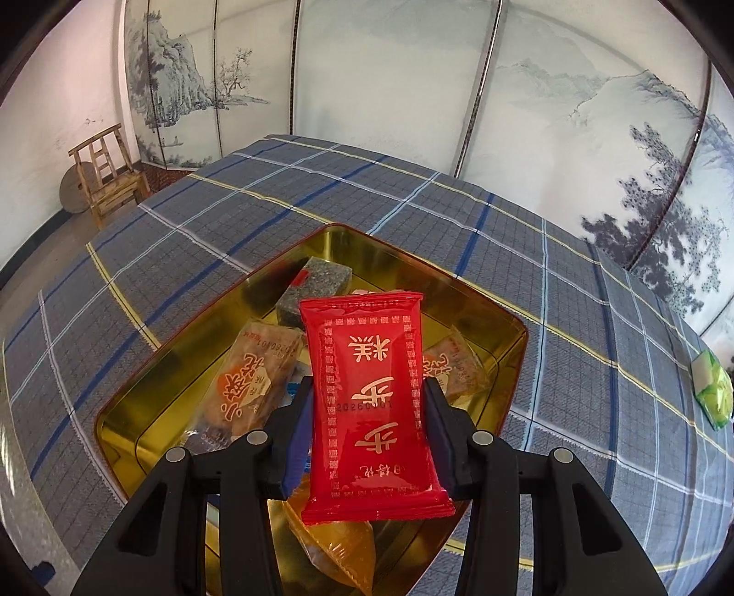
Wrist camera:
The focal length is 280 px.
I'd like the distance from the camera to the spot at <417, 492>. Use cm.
9.1
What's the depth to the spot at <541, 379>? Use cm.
20.8
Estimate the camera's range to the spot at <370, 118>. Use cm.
58.5
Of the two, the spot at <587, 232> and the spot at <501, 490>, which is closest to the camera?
spot at <501, 490>
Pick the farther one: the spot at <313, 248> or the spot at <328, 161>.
spot at <328, 161>
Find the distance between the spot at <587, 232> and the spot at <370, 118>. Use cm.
59.3
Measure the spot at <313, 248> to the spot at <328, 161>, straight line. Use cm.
30.3
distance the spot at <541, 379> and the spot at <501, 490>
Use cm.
19.6
